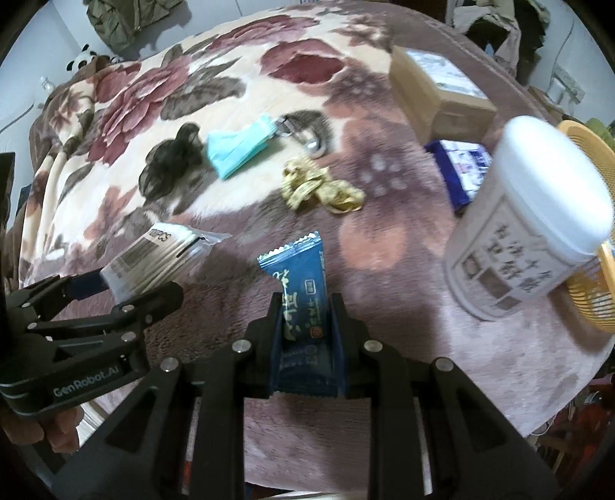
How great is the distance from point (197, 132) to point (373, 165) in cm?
21.6

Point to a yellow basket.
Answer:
(592, 300)

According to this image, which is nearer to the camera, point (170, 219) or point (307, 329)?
point (307, 329)

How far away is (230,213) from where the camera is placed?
25.8 cm

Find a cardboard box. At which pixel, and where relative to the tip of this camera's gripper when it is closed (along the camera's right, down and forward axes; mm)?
[434, 89], offset (143, -209, 60)

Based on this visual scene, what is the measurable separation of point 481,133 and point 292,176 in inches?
9.59

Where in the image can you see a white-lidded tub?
(531, 223)

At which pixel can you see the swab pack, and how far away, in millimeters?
[154, 258], 129 millimeters

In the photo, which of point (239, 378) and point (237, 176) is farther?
point (237, 176)

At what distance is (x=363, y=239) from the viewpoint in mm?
211

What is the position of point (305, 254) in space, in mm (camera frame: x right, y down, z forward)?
(1, 4, 118)

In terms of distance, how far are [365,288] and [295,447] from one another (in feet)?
0.497

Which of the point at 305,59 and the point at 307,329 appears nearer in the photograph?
the point at 307,329

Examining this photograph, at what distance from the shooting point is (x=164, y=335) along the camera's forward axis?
21.0 cm

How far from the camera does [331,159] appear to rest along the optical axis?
0.817 ft

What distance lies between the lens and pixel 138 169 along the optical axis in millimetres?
358

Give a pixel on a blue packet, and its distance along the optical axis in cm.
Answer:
(461, 169), 20.3 cm

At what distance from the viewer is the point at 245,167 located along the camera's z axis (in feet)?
0.910

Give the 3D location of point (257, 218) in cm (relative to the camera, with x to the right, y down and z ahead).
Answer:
(-4.9, -2.9, 24.7)

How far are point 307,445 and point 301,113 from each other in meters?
0.378

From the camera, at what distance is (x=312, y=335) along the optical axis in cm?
9.8

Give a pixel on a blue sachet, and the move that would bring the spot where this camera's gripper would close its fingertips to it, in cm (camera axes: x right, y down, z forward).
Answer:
[304,285], offset (-0.1, -1.8, -1.8)

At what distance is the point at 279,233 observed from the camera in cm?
23.8
